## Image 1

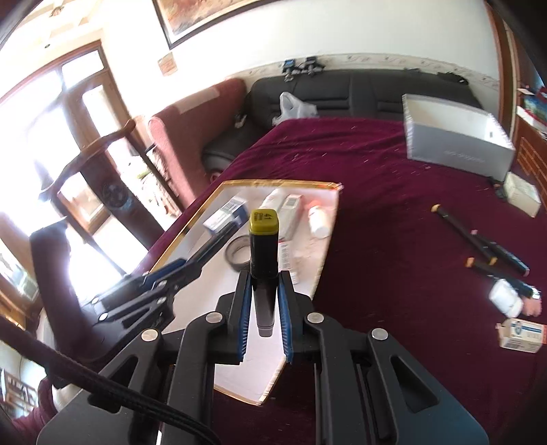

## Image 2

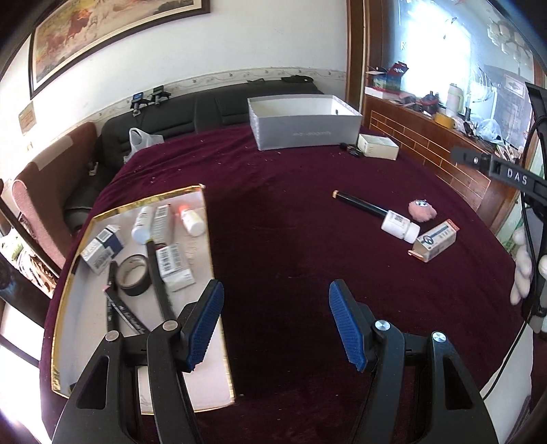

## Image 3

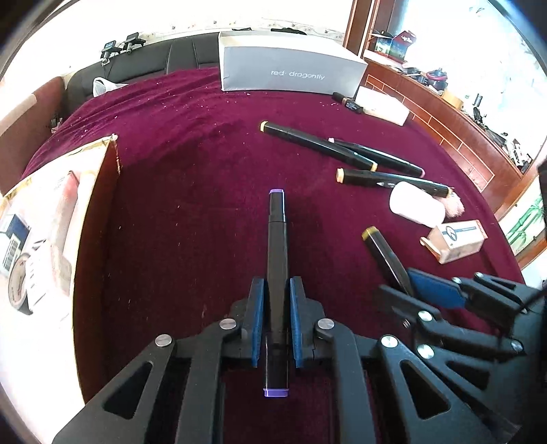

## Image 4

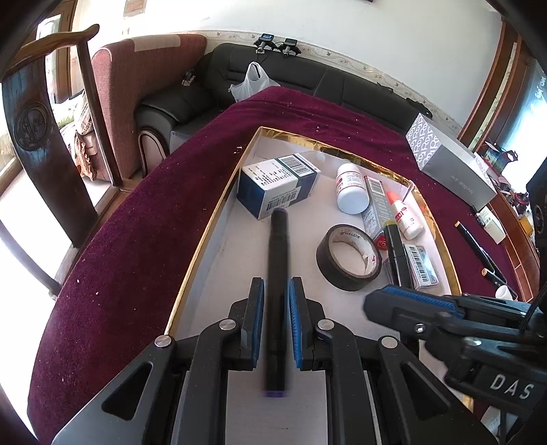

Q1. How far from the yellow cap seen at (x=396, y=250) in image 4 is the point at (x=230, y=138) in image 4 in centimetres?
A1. It comes to 24 cm.

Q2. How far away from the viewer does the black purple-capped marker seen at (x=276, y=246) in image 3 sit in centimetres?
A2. The depth is 13 cm.

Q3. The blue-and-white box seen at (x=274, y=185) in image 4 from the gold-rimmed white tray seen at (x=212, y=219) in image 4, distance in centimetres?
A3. Best guess: 6 cm.

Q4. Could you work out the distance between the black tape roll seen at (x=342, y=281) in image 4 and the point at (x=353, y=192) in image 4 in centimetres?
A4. I get 9 cm.

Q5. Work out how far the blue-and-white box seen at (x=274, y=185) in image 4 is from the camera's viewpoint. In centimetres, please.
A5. 17 cm.

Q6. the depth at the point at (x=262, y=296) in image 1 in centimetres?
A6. Maybe 11 cm.

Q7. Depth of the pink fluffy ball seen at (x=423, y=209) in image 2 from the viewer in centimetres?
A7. Roughly 30 cm from the viewpoint.

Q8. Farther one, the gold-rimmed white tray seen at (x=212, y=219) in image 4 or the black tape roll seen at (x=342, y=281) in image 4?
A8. The black tape roll is the farther one.

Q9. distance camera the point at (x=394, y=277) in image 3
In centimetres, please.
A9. 13 cm from the camera.

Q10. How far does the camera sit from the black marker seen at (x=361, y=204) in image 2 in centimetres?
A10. Close to 33 cm.

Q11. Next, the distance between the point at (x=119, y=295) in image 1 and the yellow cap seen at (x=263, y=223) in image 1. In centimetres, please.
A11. Best guess: 16 cm.

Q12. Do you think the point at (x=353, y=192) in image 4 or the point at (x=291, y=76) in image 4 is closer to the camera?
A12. The point at (x=353, y=192) in image 4 is in front.

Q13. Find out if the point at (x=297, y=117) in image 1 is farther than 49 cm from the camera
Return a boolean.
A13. true

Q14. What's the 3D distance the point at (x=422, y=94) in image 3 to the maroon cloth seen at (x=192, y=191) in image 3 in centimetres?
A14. Approximately 111 cm.

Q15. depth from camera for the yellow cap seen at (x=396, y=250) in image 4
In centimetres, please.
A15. Close to 16 cm.

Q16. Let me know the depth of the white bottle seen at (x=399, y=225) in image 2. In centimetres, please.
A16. It's 27 cm away.

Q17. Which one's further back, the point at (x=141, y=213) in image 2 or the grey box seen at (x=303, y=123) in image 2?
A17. Probably the grey box seen at (x=303, y=123) in image 2.

